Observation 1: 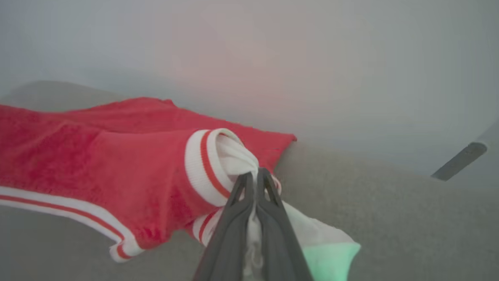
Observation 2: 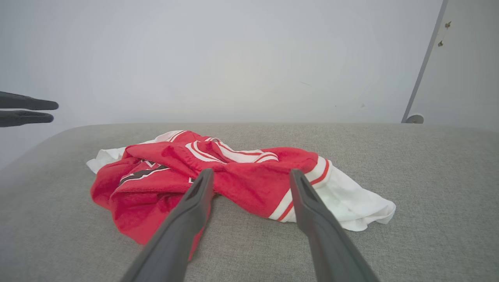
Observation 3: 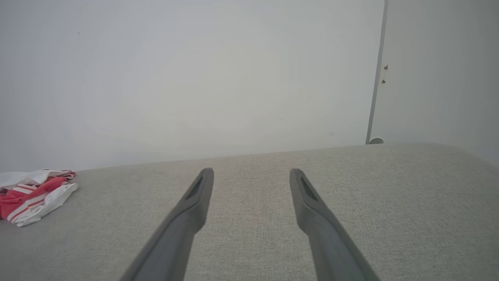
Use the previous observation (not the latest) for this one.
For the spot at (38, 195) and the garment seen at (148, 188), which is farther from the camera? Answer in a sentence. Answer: As for the spot at (38, 195) and the garment seen at (148, 188), the farther away is the spot at (38, 195).
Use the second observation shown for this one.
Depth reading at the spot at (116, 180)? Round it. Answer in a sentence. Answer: The distance from the camera to the spot at (116, 180) is 23 centimeters.
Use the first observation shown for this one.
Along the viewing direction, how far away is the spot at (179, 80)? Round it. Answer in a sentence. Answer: The depth at the spot at (179, 80) is 47 centimeters.
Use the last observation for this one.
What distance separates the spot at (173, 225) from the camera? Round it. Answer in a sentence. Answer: Relative to the camera, the spot at (173, 225) sits at a depth of 7 centimeters.
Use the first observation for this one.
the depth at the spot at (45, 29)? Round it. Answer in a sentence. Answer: Seen from the camera, the spot at (45, 29) lies at a depth of 51 centimeters.
